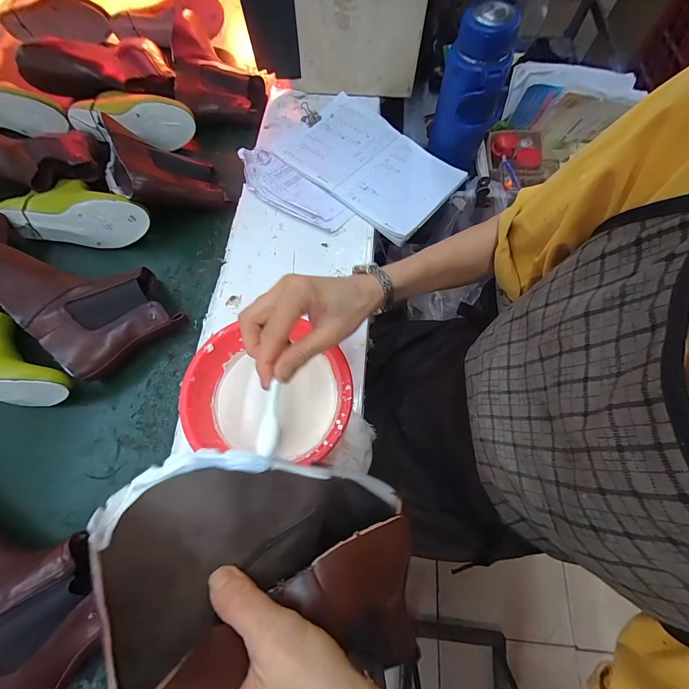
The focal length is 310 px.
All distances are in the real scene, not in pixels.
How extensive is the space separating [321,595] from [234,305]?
1.257ft

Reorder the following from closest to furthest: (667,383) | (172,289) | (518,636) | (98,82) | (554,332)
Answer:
(667,383) → (554,332) → (172,289) → (98,82) → (518,636)

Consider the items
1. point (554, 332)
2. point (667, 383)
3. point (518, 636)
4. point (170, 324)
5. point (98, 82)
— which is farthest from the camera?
point (518, 636)

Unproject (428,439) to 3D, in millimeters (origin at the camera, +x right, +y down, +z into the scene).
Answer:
(111, 125, 407)

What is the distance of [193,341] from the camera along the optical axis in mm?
489

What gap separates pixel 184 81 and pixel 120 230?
1.141 ft

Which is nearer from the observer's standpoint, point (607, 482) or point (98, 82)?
point (607, 482)

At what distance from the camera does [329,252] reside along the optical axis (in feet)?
1.664

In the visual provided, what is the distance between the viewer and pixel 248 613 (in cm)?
17.4

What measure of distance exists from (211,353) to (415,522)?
0.350 metres

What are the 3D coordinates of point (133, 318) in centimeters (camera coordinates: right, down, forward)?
(-30.6, -3.8, 44.8)

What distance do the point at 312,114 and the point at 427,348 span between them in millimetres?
508

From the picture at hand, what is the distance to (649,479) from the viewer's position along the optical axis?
145mm

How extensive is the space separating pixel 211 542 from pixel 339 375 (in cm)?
20.6

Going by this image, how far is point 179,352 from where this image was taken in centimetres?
48.0

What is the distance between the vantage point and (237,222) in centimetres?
52.9

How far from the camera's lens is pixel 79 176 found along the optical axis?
56.2cm

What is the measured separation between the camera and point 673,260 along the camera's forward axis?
0.166m

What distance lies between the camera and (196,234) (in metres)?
0.565

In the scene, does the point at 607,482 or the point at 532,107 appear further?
the point at 532,107

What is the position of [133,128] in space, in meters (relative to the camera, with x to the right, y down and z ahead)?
(-0.413, -0.423, 0.606)

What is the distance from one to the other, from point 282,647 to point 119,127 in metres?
0.730

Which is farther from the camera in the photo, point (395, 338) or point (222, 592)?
point (395, 338)
